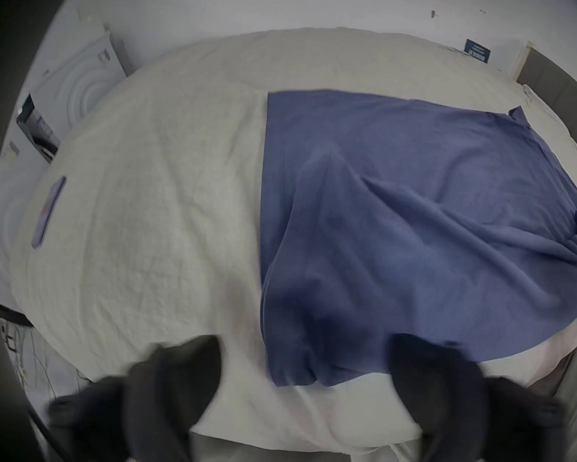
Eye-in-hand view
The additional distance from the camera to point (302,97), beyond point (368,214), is 0.10 m.
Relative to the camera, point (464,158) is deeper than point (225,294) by 0.04 m.
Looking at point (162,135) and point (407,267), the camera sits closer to point (407,267).
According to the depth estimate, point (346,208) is 0.15 m from the camera.
